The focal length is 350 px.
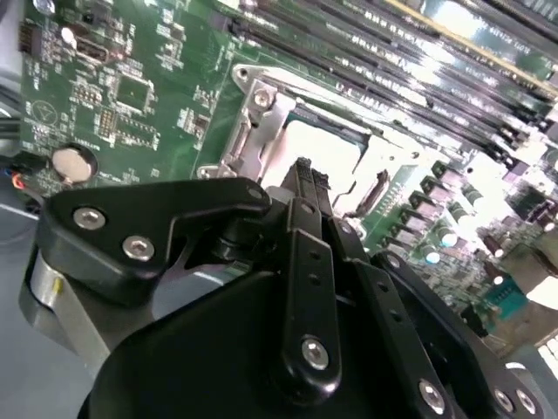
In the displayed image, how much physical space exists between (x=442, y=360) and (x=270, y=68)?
13.1 centimetres

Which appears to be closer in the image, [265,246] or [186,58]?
[265,246]

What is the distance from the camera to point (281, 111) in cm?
16.0

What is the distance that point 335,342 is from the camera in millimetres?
67

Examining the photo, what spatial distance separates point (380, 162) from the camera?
173 mm

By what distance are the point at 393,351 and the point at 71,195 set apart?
0.08 metres

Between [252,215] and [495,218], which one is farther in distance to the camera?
[495,218]

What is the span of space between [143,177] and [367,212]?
0.406ft

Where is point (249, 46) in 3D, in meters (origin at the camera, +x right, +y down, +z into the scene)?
(-0.012, -0.071, 0.152)

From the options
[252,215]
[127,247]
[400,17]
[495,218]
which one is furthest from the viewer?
[495,218]

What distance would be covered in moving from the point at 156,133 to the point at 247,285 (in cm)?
12.2

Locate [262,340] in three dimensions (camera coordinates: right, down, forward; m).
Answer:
(-0.003, 0.027, 0.069)

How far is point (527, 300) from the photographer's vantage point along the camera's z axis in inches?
8.24

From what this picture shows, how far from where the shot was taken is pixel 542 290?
0.603 feet

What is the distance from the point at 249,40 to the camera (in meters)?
0.15

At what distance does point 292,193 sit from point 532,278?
0.489ft

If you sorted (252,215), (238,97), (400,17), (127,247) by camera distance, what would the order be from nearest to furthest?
(127,247) < (252,215) < (400,17) < (238,97)

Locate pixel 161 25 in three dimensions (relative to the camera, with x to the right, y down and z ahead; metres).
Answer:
(-0.050, -0.079, 0.149)

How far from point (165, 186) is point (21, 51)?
11.9 cm

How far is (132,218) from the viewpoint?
0.08 metres

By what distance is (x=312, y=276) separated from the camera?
0.273 ft

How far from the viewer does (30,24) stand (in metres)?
0.15

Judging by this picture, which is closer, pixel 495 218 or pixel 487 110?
pixel 487 110
